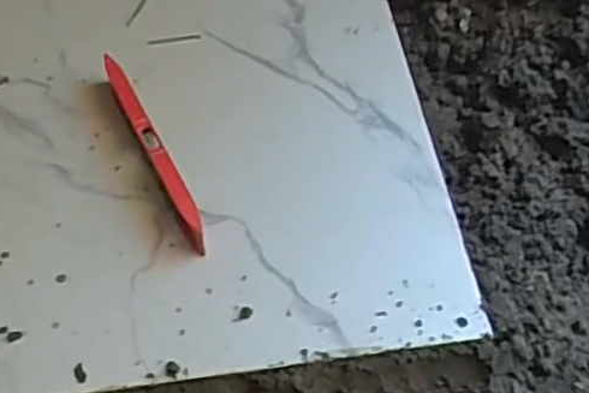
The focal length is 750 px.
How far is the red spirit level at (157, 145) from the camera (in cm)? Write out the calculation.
Edges: (105, 54), (205, 248)
Actual span ≈ 19.7 cm
Apparent span = √((205 − 105)² + (248 − 54)²) = 218 px
Depth = focal length × actual span / apparent span = 750 × 19.7 / 218 = 67.8 cm
